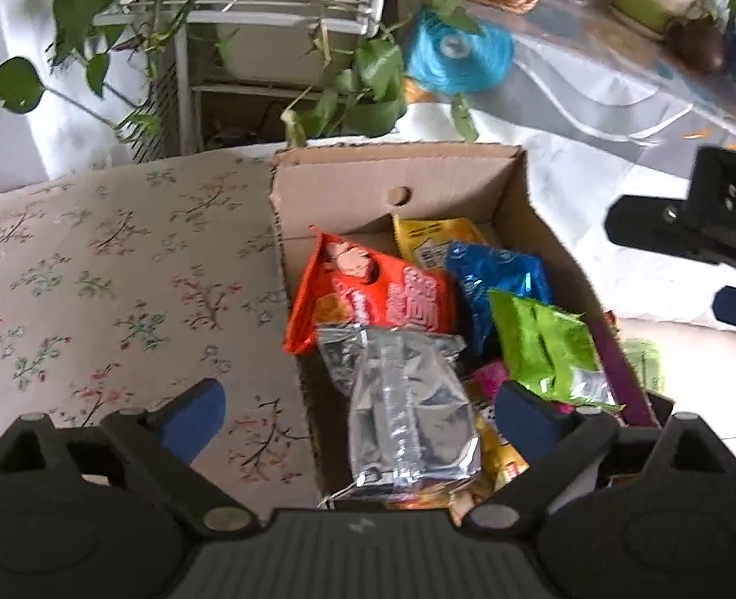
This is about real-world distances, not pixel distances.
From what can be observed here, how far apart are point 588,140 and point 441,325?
1.157ft

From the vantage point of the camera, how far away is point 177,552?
0.05 metres

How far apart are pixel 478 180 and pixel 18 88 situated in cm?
36.7

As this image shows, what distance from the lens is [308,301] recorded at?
0.24 metres

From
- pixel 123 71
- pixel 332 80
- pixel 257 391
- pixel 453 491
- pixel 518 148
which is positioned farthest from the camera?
pixel 123 71

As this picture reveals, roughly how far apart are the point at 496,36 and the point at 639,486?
0.43m

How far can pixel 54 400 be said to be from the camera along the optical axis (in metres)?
0.24

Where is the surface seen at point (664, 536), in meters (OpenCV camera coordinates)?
(0.043, 0.035, 0.050)

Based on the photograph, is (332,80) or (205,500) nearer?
(205,500)

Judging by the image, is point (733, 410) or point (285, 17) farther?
point (733, 410)

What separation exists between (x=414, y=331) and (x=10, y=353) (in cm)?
28.7

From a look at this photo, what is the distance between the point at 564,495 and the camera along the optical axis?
0.07m

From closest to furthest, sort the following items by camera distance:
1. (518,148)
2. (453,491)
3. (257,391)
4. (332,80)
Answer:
(453,491) < (257,391) < (518,148) < (332,80)

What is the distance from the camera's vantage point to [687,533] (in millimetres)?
48

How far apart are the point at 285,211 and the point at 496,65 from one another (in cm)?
26.7

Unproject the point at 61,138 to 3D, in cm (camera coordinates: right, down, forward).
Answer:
(-30.8, -15.8, 36.1)

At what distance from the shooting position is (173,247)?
0.34 m

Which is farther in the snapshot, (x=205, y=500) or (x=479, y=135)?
(x=479, y=135)

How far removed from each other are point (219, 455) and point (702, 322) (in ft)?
3.00

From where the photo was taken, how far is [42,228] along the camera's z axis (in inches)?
12.98

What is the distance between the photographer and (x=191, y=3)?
261 mm

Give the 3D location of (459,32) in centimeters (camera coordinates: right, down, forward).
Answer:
(8.8, -25.3, 37.3)

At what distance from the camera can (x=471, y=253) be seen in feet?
0.99
